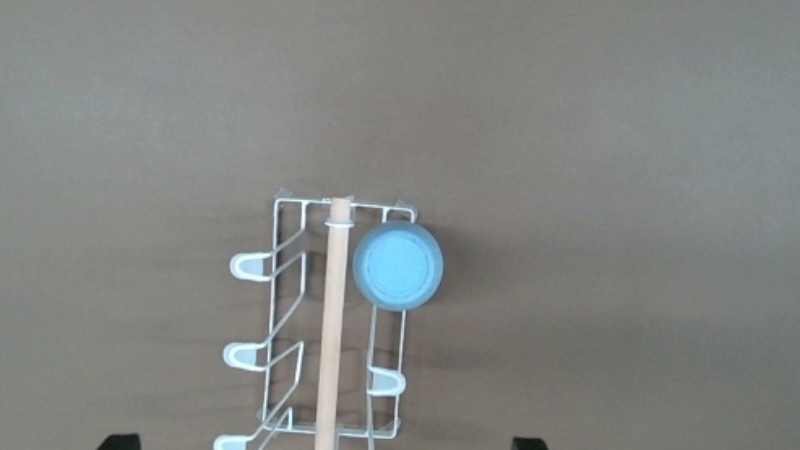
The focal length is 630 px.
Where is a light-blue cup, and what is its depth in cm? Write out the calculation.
Position in the image: (398, 262)
Endpoints: (352, 266), (442, 266)
Size in pixels = 442 - 352 = 90 px
True size ~ 6.5 cm
Depth = focal length * true size / size in pixels = 630 * 6.5 / 90 = 45.5 cm
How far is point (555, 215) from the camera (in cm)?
61.2
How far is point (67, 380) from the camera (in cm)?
62.8
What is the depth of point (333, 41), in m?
0.593
